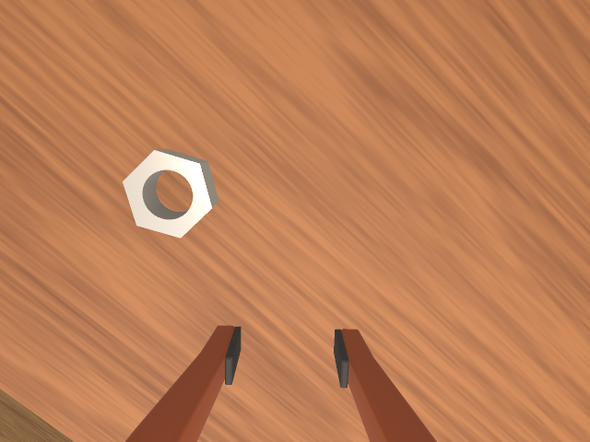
Alignment to the nut, two components please: lateral and vertical.
left 0.070 metres, up 0.044 metres

To get point (x=366, y=230) straight ahead of the gripper, up or down in its camera view?
up

Which side would I find point (x=76, y=396) on relative to my fingers, left or right?
left

How far in front of the end effector tip, along its axis, is the nut?
0.061 metres

Do the fingers need to come up or go down in the wrist cam's view to aim at point (x=76, y=396)?
down

If the end effector wanted to touch point (x=142, y=343), how should it shift along each of its own axes?
left 0.086 metres, down 0.042 metres, forward 0.075 metres

